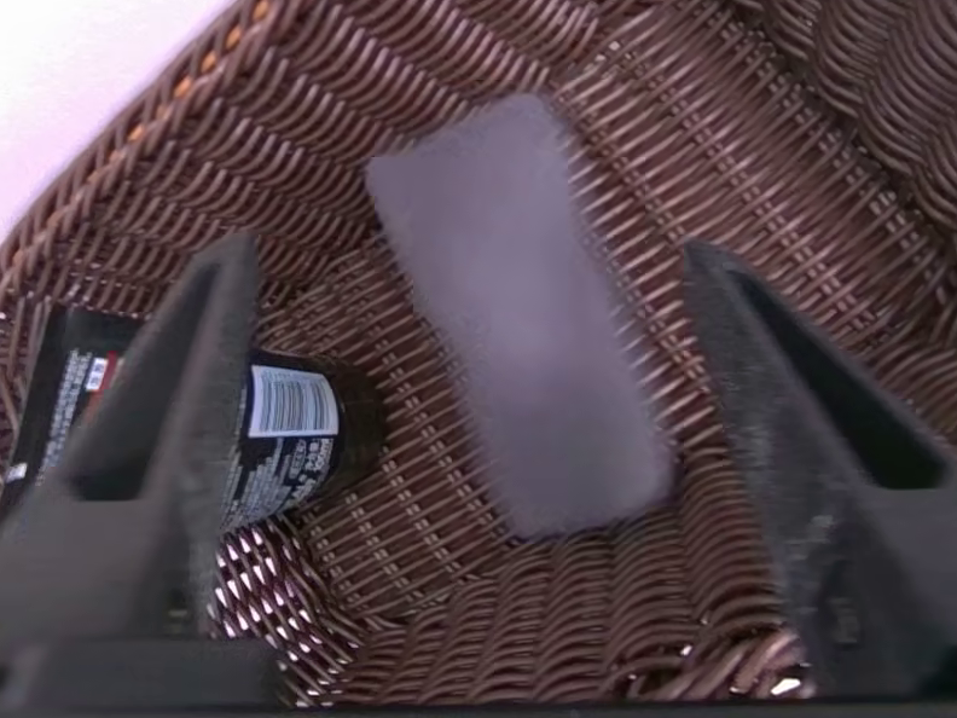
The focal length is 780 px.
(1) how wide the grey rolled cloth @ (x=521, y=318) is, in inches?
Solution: 2.5
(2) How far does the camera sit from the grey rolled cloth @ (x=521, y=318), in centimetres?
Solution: 25.7
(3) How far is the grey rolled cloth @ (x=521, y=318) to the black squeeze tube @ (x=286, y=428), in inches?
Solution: 3.3
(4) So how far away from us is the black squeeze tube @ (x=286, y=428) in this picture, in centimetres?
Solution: 23.0
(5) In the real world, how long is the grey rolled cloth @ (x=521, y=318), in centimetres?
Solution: 13.7
